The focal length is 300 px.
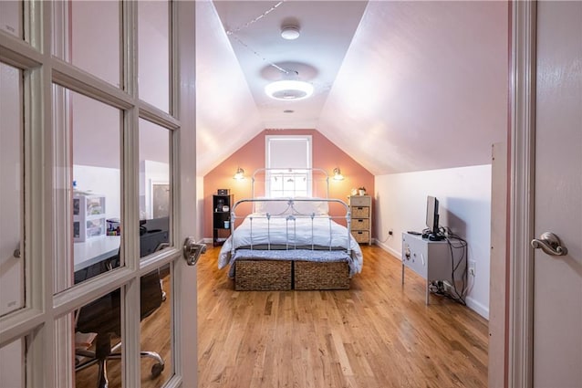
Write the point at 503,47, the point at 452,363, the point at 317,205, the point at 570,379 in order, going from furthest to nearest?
the point at 317,205, the point at 452,363, the point at 503,47, the point at 570,379

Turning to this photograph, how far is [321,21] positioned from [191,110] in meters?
1.73

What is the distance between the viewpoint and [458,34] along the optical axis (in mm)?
1634

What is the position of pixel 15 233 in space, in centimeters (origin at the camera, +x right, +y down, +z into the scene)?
(-33, 5, 35)

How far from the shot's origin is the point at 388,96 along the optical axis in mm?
2722

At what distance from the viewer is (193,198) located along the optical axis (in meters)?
0.82

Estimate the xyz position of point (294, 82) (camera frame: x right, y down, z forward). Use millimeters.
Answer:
(30, -1035, 2752)

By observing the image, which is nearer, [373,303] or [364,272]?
[373,303]

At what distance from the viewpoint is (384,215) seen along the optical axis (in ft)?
17.3

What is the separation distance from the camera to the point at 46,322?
363 mm

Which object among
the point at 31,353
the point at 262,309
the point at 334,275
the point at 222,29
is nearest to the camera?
the point at 31,353

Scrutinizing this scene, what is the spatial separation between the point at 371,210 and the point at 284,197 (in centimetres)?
171

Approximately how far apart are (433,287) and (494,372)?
211 cm

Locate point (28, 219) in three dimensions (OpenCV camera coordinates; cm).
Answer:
(-32, 3, 36)

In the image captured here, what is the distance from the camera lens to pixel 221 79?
2.88 m

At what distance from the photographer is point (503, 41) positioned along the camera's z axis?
1.49m

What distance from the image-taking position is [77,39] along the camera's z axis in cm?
50

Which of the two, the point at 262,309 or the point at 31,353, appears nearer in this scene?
the point at 31,353

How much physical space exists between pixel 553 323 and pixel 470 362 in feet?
4.45

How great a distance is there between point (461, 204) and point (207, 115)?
2.84m

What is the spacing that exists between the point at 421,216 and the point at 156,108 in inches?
147

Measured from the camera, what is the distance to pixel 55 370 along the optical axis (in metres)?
0.39

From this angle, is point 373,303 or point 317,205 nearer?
point 373,303
